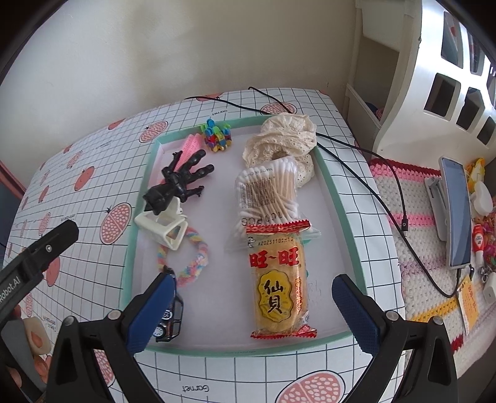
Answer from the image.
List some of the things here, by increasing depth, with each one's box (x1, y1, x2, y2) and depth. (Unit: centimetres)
- black toy car: [153, 294, 184, 342], 13.8 cm
- rice cracker packet: [246, 220, 317, 339], 14.5 cm
- pastel braided hair tie: [157, 226, 208, 287], 16.5 cm
- white tray: [128, 125, 364, 356], 16.6 cm
- black toy figure: [143, 149, 214, 215], 16.6 cm
- white plastic part: [135, 197, 188, 250], 17.3 cm
- cotton swab pack: [226, 157, 302, 249], 17.9 cm
- cream fabric scrunchie: [242, 113, 317, 188], 20.6 cm
- colorful plastic toy: [200, 118, 232, 152], 24.6 cm
- pink comb: [175, 133, 203, 171], 25.3 cm

